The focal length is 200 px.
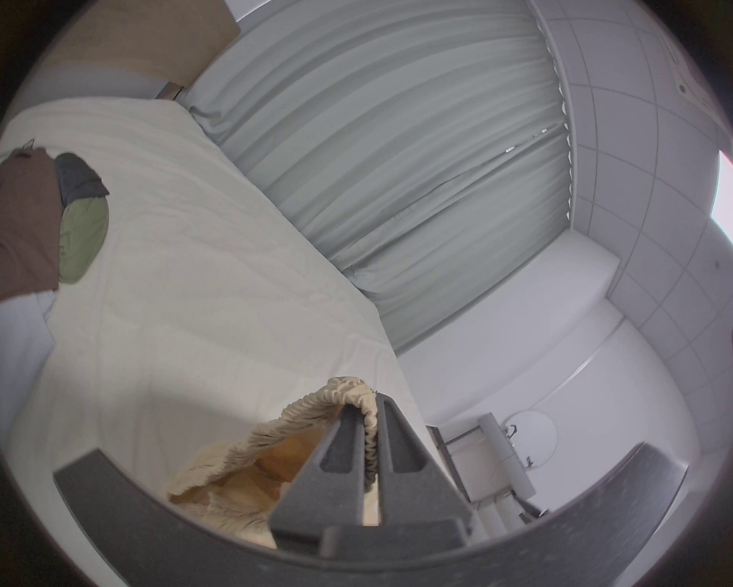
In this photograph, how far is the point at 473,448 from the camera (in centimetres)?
170.7

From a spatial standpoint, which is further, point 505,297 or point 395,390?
point 505,297

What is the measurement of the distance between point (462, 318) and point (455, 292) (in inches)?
14.65

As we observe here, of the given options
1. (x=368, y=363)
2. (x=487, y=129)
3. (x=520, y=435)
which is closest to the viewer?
(x=368, y=363)

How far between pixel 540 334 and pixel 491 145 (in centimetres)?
177.1

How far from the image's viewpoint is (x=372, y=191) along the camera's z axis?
1137 mm

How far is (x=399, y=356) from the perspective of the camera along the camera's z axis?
2170mm

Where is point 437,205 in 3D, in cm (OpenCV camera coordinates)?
(47.8, -59.5, 121.4)

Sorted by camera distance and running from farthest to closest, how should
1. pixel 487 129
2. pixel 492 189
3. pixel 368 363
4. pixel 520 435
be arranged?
pixel 520 435 → pixel 492 189 → pixel 487 129 → pixel 368 363

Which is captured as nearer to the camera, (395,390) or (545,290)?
(395,390)

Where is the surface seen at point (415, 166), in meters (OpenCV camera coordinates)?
(0.304, -0.795, 1.081)

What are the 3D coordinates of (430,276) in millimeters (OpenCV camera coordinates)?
(543, -152, 1637)

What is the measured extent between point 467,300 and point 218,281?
209.4 centimetres

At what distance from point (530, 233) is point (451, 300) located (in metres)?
1.101

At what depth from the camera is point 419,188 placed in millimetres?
1184

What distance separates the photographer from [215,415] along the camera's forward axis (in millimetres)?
226

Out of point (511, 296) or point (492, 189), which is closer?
point (492, 189)

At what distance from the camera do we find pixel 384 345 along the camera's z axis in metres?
1.241

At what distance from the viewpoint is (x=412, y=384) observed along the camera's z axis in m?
1.966

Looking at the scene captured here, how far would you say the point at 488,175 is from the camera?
1158 mm

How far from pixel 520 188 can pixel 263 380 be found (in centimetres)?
205.4

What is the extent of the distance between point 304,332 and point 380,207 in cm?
97.3

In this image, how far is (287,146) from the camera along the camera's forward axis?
33.49 inches
